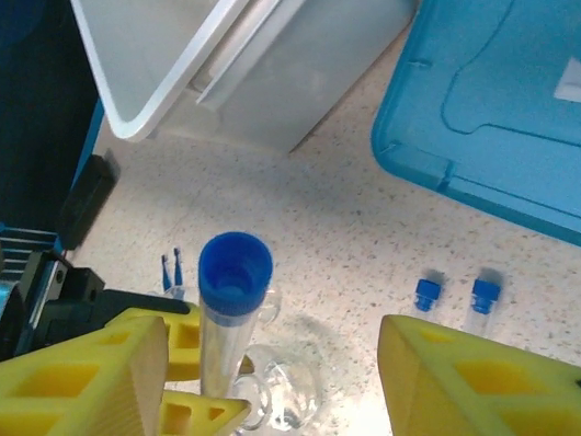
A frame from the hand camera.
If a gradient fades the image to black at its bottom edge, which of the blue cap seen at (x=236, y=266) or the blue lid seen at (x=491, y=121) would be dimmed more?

the blue cap

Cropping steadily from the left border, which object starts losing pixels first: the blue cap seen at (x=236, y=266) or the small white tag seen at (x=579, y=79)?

the blue cap

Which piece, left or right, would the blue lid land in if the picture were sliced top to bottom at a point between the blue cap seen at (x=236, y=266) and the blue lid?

right

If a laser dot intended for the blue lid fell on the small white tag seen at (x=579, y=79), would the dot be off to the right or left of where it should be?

right

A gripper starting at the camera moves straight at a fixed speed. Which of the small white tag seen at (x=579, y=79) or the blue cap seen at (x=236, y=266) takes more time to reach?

the small white tag

